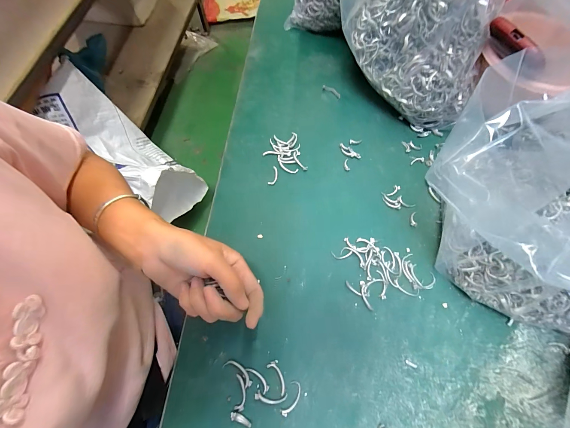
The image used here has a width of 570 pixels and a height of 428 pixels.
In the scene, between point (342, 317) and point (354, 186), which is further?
point (354, 186)

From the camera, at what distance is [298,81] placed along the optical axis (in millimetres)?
433

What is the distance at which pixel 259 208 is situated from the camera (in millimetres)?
340

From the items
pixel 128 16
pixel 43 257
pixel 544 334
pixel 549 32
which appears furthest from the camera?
pixel 128 16

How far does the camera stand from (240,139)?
38.1 cm

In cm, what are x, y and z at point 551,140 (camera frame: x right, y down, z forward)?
(22.3, -6.2, 21.6)

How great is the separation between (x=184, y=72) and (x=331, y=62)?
1.254 m

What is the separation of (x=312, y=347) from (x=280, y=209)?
164 mm

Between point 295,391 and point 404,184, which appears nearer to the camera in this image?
point 295,391

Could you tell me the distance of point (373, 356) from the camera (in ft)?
0.904

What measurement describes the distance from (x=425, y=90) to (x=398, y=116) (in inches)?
2.48

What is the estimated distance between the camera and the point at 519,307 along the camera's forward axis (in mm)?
269

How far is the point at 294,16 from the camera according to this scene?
0.467 meters

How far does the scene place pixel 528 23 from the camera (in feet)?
1.177

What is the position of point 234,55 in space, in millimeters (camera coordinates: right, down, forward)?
(-279, -883, 1442)

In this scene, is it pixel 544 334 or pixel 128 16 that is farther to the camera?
pixel 128 16

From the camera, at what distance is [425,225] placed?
0.335 meters

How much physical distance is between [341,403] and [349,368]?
0.032 meters

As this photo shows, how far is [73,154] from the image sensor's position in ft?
0.945

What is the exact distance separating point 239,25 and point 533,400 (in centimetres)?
187.7

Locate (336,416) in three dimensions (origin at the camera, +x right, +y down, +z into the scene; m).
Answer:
(0.050, 0.199, 0.253)

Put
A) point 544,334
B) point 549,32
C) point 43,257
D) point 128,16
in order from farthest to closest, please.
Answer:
point 128,16 → point 549,32 → point 544,334 → point 43,257

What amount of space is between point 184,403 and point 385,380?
20.3 cm
